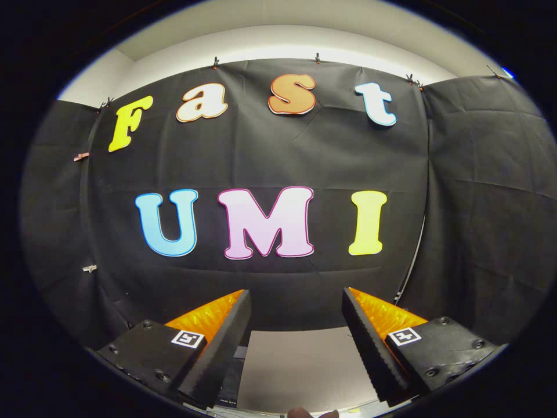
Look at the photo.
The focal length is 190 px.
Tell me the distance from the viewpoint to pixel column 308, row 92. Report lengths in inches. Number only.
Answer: 25.6
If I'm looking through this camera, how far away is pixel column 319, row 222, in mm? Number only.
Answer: 714
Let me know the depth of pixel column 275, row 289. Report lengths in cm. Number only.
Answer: 73.8
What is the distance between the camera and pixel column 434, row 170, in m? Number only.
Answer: 0.641
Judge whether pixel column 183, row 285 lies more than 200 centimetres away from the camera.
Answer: Nope
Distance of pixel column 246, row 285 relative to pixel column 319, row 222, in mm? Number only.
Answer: 429
